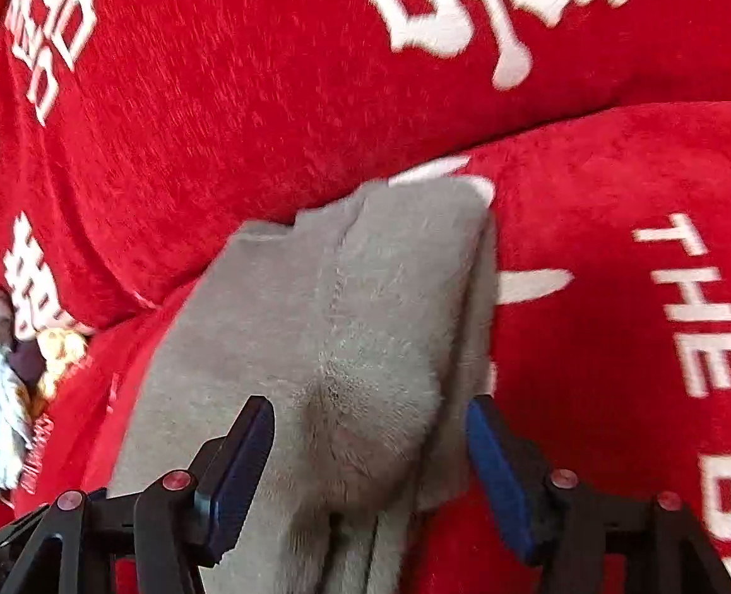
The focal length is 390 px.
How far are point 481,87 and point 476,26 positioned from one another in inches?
1.77

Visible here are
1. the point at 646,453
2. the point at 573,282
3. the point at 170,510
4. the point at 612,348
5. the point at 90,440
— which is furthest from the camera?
the point at 90,440

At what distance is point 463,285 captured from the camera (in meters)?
0.176

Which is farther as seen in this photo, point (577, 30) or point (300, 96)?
point (300, 96)

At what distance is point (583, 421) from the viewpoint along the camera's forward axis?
0.124m

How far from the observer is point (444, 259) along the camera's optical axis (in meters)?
0.182

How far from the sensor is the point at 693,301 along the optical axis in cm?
12.1

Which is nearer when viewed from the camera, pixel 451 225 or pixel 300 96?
pixel 451 225

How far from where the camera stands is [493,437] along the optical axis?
0.299 feet

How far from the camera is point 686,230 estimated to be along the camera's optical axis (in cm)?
14.0

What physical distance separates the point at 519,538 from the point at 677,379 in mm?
98

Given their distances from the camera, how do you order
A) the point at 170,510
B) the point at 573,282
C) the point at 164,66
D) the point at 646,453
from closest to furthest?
the point at 170,510 → the point at 646,453 → the point at 573,282 → the point at 164,66

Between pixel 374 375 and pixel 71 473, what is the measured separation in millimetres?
550

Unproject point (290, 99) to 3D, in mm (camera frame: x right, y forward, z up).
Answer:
(-54, 248, 141)

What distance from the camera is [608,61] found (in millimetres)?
182

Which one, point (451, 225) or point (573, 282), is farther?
point (451, 225)

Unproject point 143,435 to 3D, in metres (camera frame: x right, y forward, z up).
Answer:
(-0.134, 0.197, -0.083)

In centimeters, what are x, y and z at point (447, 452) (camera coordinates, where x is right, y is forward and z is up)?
(3.1, 13.7, -5.9)

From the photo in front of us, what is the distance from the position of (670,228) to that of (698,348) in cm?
6.8

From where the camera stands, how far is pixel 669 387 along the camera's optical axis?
0.361 ft

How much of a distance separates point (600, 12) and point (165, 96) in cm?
32.8

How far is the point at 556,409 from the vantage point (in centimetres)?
13.4

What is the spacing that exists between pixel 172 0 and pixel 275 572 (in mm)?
359
